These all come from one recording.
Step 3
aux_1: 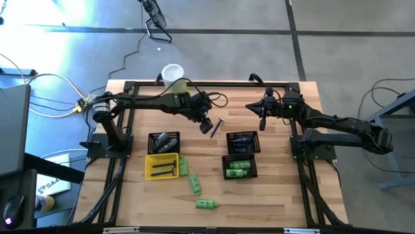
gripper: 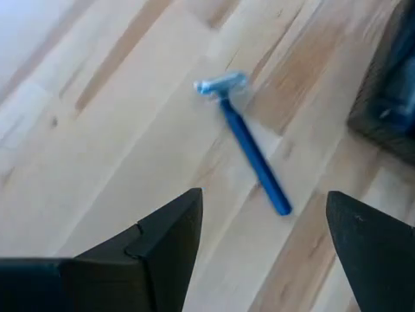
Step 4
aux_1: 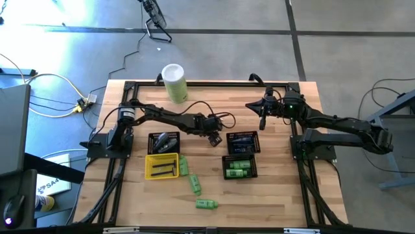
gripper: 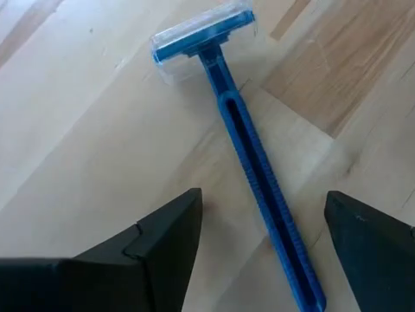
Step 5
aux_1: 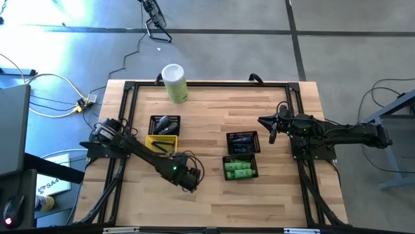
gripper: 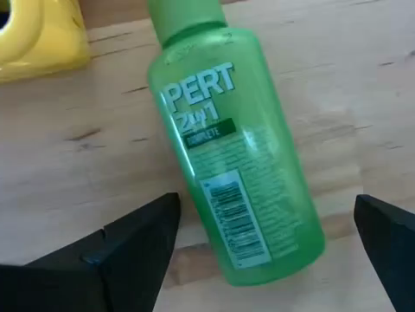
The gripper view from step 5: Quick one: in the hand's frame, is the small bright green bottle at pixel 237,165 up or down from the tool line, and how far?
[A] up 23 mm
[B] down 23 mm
A
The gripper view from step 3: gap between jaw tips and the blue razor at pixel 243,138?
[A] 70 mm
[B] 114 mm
B
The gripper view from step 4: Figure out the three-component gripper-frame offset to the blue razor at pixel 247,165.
left 7 mm, then up 16 mm, then forward 3 mm
